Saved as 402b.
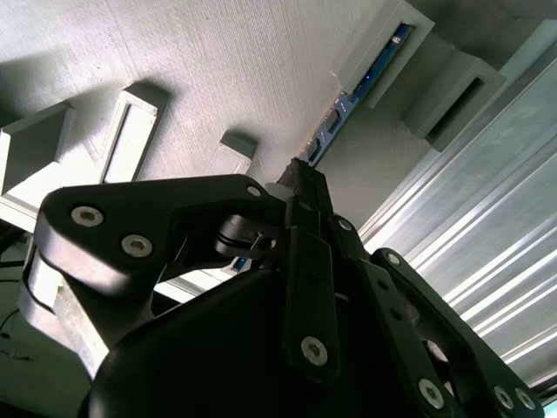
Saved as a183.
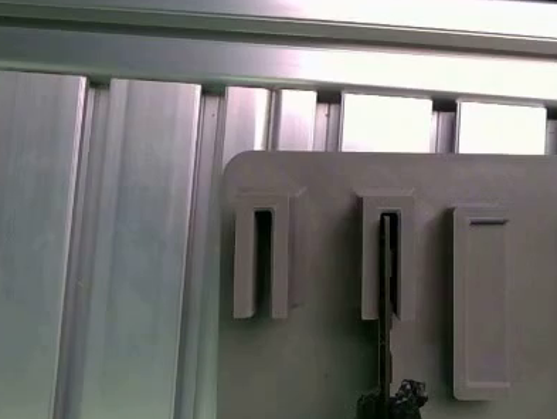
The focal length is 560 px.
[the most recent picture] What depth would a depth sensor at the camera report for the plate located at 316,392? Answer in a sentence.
It's about 183 mm away.
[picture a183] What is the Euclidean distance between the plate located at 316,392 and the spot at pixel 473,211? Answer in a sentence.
They're about 76 mm apart.
